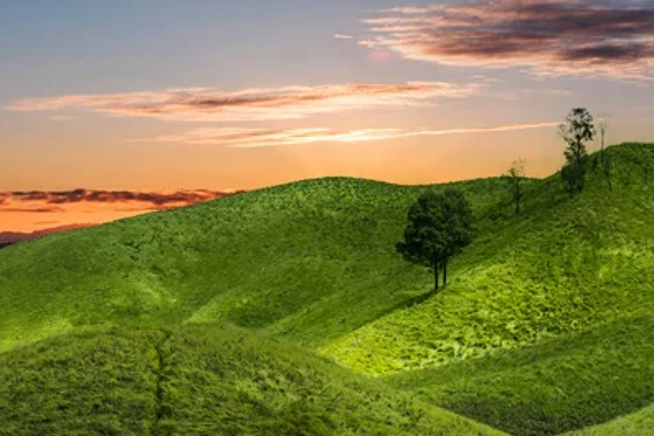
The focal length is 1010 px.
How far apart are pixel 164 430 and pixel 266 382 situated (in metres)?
6.57

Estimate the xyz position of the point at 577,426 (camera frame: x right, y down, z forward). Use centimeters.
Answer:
(1781, 1488, 7144)

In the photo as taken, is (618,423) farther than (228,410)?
Yes

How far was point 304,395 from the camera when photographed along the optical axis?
169 feet

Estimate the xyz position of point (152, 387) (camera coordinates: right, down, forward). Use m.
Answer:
(-8.74, 8.50, 50.97)

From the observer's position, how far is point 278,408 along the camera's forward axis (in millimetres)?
49663

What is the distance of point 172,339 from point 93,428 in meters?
9.77

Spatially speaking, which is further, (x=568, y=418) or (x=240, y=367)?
(x=568, y=418)

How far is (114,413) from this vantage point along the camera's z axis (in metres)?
48.7

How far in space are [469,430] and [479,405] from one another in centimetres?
2368

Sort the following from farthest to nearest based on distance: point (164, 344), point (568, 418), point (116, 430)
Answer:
point (568, 418) → point (164, 344) → point (116, 430)

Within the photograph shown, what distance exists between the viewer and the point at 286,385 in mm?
52313

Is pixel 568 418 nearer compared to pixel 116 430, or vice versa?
pixel 116 430

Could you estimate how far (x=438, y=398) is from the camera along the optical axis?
78.3 meters

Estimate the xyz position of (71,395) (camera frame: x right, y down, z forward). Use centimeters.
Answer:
(-1256, 875, 5014)

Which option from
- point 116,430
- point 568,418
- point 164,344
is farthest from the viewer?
point 568,418

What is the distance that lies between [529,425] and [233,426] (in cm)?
3080

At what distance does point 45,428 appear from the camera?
47.7 meters

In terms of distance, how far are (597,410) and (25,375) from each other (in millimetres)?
42389

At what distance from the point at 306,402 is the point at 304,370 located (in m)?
4.30

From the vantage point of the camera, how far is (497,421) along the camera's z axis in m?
72.2

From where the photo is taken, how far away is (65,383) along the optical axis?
168 ft

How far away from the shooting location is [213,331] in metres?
58.7
